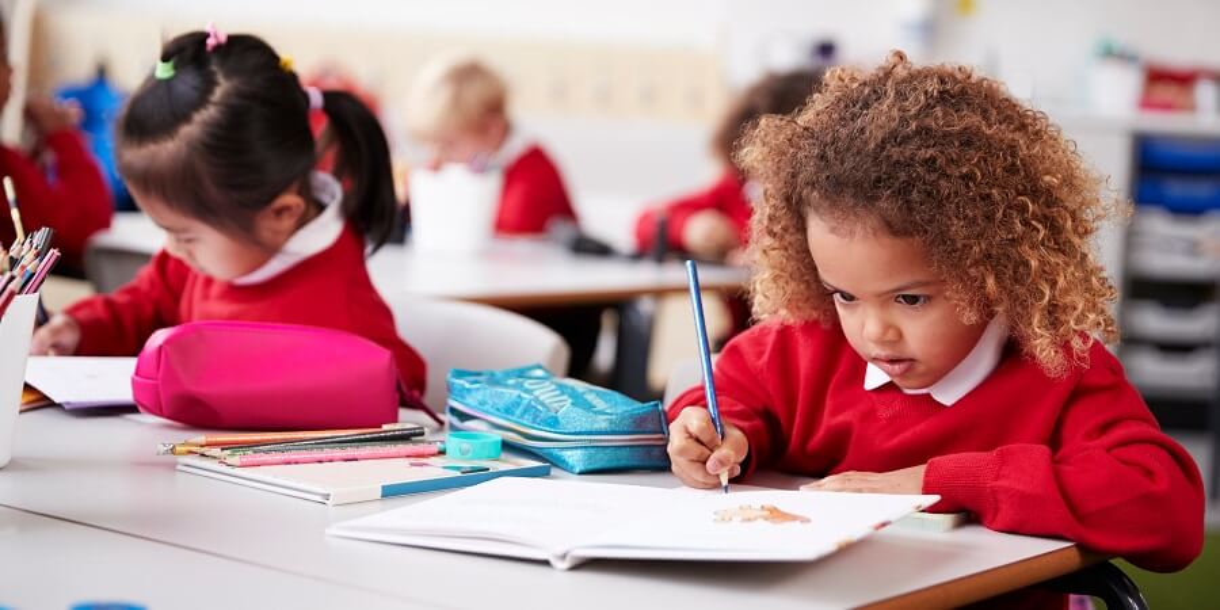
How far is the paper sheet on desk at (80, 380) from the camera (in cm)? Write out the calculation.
Opposite edges: (24, 382), (132, 384)
Physical span: about 11.0 cm
Span in the image = sqrt((132 - 24)^2 + (384 - 382)^2) = 108 px
Focal length: about 1460 px
Distance = focal length * physical span / span in the image = 1460 * 11.0 / 108 = 148.7 cm
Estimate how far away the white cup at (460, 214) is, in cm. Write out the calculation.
Opposite edges: (409, 204), (498, 204)
Physical span: about 19.1 cm
Span in the image = 498 - 409 = 89 px
Distance = focal length * physical span / span in the image = 1460 * 19.1 / 89 = 313.3 cm
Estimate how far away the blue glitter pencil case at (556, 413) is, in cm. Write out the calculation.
Opposite edges: (445, 387), (666, 454)
Physical span: about 20.5 cm
Span in the image = sqrt((666 - 445)^2 + (454 - 387)^2) = 231 px
Distance = focal length * physical span / span in the image = 1460 * 20.5 / 231 = 129.6 cm
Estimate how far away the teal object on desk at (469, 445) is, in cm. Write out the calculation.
Opposite edges: (443, 443), (502, 446)
Physical span: about 5.1 cm
Span in the image = sqrt((502 - 443)^2 + (446 - 443)^2) = 59 px
Distance = focal length * physical span / span in the image = 1460 * 5.1 / 59 = 126.2 cm
